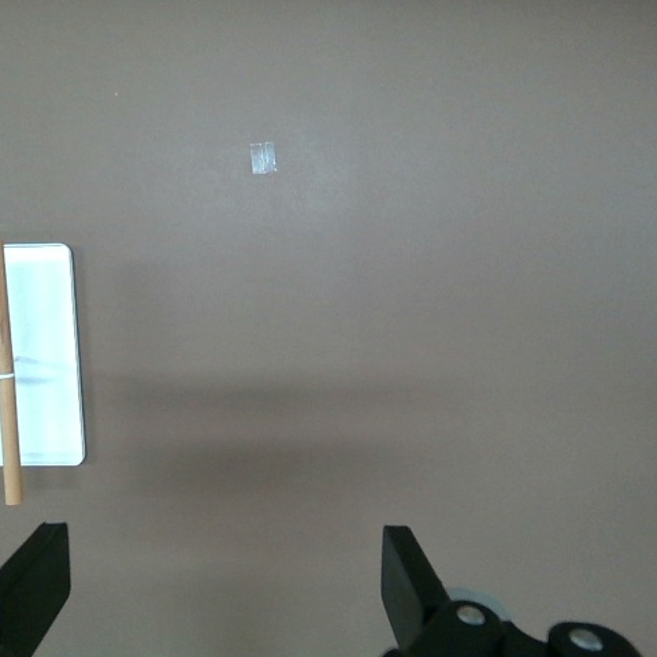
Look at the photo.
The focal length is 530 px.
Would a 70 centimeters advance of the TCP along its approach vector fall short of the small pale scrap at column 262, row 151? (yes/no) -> No.
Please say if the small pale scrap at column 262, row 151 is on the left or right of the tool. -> Right.
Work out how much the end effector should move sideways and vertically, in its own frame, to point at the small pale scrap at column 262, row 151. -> 1.0 centimeters to the right; 21.4 centimeters up.
